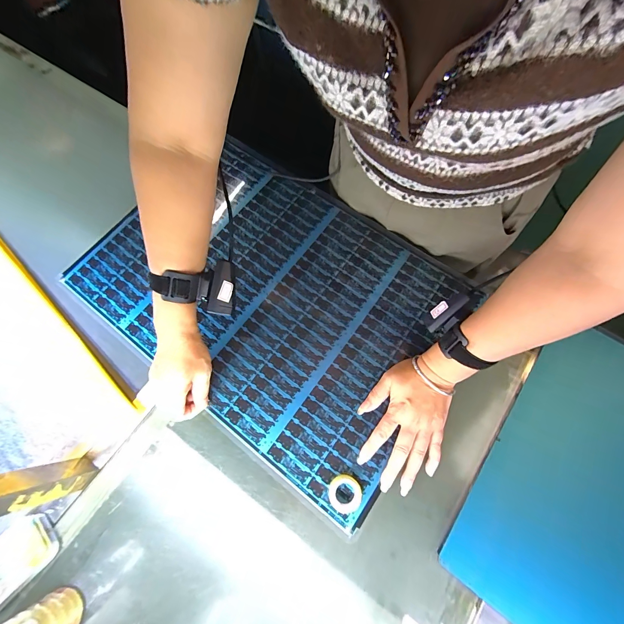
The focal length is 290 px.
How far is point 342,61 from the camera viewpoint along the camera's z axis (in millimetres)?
205

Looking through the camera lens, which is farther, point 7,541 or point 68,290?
point 68,290

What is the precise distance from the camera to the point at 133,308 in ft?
1.55

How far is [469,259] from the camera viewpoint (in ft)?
1.63

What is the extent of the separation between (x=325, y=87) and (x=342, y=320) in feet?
0.99

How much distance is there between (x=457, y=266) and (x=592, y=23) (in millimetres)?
418

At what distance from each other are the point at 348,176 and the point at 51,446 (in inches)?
22.93

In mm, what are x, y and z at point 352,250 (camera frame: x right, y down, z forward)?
(69, -105, 500)

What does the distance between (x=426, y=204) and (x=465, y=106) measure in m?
0.22

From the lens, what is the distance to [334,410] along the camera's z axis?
1.357ft

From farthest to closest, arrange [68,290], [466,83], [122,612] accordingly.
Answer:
[68,290] > [122,612] > [466,83]

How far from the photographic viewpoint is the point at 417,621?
0.35 meters

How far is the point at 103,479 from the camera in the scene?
1.280 feet

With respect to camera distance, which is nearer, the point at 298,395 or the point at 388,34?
the point at 388,34

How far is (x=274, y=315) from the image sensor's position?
0.46 metres

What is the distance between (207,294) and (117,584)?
374 millimetres

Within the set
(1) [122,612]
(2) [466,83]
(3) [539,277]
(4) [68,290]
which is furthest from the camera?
(4) [68,290]

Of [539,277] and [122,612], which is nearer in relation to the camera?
[539,277]

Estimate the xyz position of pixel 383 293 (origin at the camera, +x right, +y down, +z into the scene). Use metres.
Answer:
(0.116, -0.030, 0.474)

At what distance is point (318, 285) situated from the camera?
47.7 centimetres

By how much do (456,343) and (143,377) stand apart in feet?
1.44

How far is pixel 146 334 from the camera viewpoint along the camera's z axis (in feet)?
1.50

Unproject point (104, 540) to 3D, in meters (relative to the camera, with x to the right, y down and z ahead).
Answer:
(-0.264, 0.291, 0.372)
